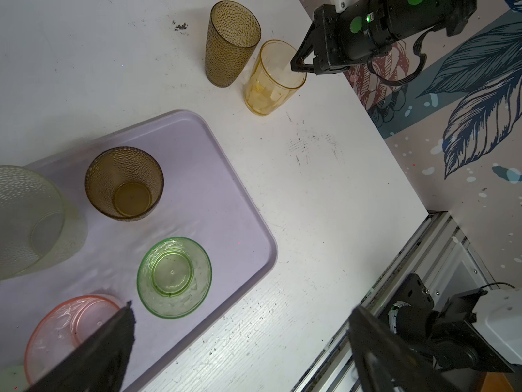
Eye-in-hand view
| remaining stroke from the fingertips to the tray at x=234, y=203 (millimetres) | 242 |
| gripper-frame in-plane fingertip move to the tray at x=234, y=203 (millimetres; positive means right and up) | -6, -85 |
